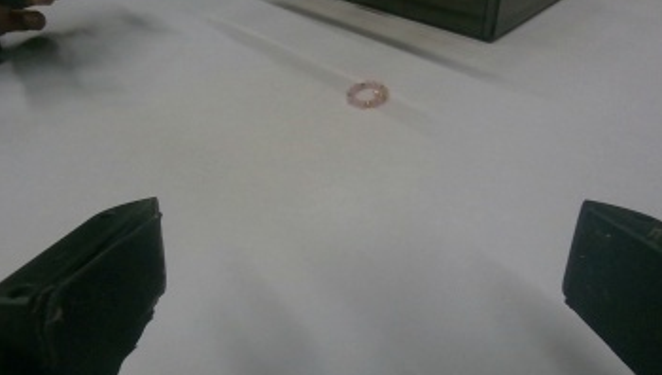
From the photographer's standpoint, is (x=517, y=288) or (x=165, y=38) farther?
(x=165, y=38)

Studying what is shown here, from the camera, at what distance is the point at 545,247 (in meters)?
0.17

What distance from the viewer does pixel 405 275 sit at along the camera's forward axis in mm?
165

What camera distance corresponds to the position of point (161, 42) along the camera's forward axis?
1.176 ft

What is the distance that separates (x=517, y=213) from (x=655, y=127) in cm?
10.2

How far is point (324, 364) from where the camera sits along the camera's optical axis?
0.464ft

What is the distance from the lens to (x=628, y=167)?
197 millimetres

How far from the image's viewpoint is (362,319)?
0.15 m

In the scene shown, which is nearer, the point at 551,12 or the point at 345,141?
the point at 345,141

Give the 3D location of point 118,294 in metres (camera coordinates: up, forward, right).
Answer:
(-0.018, 0.069, -0.036)

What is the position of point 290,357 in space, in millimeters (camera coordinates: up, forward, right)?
(-60, 144, -14)

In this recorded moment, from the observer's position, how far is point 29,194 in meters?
0.22

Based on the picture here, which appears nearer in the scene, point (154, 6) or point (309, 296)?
point (309, 296)

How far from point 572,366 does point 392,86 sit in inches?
7.40

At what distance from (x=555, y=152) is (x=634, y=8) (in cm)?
20.2

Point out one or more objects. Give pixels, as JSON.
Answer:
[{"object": "ring", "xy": [367, 95]}]

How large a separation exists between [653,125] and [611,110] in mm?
21

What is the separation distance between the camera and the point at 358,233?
18.3 centimetres
